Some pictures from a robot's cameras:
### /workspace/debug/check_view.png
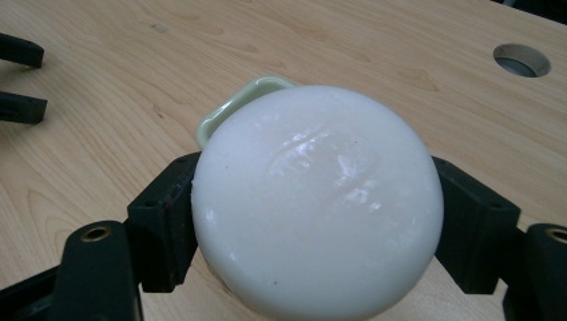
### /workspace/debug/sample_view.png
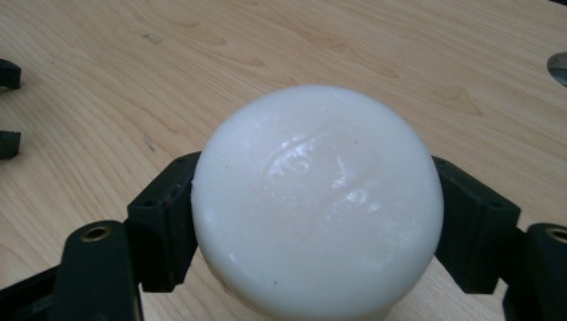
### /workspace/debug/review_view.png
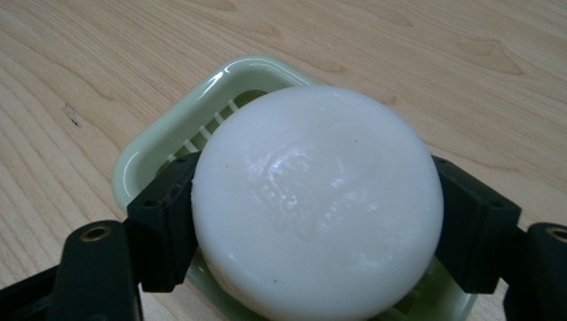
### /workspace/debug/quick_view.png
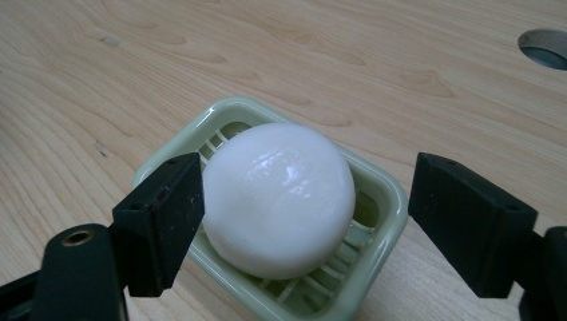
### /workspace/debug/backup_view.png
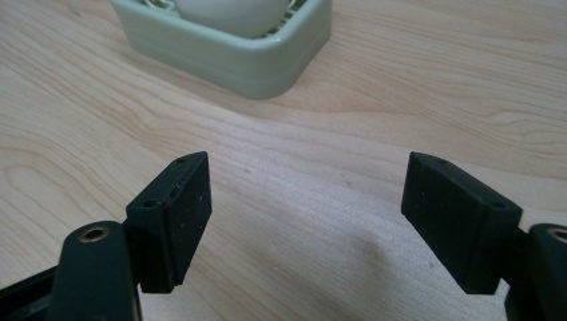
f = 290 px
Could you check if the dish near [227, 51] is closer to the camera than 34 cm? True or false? true
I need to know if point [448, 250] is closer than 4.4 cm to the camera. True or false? false
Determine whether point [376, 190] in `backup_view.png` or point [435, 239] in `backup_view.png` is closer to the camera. point [435, 239] in `backup_view.png`
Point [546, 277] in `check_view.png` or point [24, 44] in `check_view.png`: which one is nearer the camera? point [546, 277] in `check_view.png`
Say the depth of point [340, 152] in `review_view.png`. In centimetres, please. 7.4
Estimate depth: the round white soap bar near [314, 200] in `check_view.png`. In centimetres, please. 7.0
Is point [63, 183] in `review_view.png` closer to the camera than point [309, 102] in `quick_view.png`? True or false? true
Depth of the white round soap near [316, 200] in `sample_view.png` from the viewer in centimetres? 7.0
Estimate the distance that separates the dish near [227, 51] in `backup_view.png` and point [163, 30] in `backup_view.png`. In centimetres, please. 4.4
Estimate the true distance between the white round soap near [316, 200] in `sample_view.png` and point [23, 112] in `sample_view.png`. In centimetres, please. 28.3
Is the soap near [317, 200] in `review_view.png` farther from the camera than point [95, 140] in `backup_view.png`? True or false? false
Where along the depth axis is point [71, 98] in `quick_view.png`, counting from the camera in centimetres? 22.8
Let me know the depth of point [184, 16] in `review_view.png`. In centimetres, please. 18.4
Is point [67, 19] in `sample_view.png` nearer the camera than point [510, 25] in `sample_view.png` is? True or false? false
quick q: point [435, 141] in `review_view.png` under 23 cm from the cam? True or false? true
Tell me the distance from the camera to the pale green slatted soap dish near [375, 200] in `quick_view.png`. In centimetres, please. 14.0
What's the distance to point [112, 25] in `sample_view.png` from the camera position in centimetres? 29.3
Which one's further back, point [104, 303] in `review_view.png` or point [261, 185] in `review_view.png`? point [261, 185] in `review_view.png`
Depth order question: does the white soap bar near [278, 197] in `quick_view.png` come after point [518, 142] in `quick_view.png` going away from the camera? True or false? false
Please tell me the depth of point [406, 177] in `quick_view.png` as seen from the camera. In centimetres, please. 17.1
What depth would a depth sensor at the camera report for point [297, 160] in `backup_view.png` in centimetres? 14.1
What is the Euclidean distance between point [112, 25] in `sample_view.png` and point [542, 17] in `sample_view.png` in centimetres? 41.3
